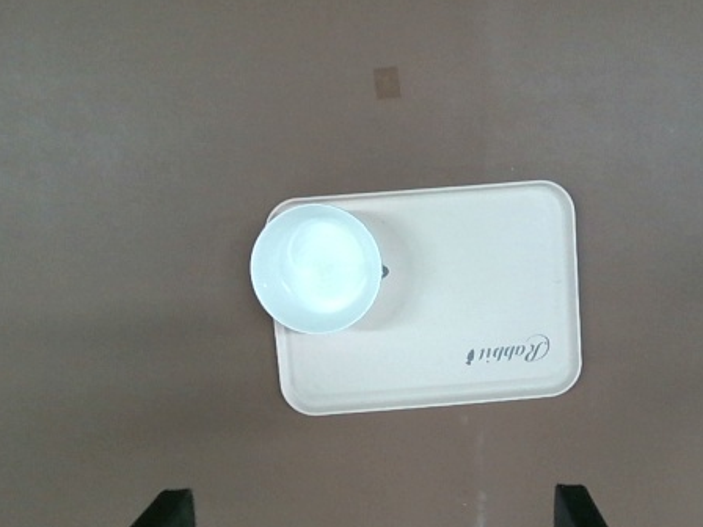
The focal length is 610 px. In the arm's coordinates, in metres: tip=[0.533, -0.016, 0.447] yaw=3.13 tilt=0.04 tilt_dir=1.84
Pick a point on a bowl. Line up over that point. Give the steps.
Bowl: at (316, 267)
Where the gripper would land: (401, 275)
Gap right in the picture: about -0.082 m
Gap up in the picture: about 0.012 m
Picture right, in the arm's axes = (cos(yaw), sin(yaw)) = (cos(3.13), sin(3.13)) = (-1.000, 0.012)
Picture up, in the arm's axes = (-sin(yaw), cos(yaw)) = (-0.012, -1.000)
Move = gap right * picture right + gap up * picture up = -0.082 * (-1.000, 0.012) + 0.012 * (-0.012, -1.000) = (0.082, -0.013) m
Target = tip + move = (0.533, -0.016) + (0.082, -0.013) = (0.615, -0.029) m
Length of the move = sqrt(0.082^2 + (-0.013)^2) = 0.083 m
Already lined up (within 0.02 m)? 0.083 >= 0.02, so no
